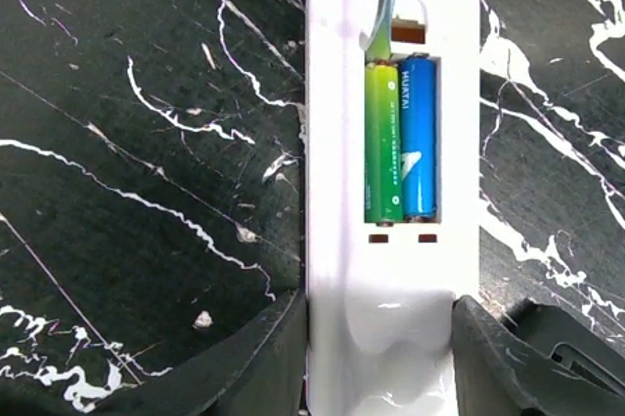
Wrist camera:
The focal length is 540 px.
Suppose the image is mirrored so that its left and right trade places. Is the blue battery at (417,72) then on the right or left side? left
Suppose a robot must pull the blue battery at (417,72), not push it, so it lines up with the image centre. Which side of the blue battery at (417,72) should the gripper hold, left or right? left
A curtain is lowered over the photo from its top edge. Which of the blue battery at (417,72) or the green battery at (384,208) gets covered first? the blue battery
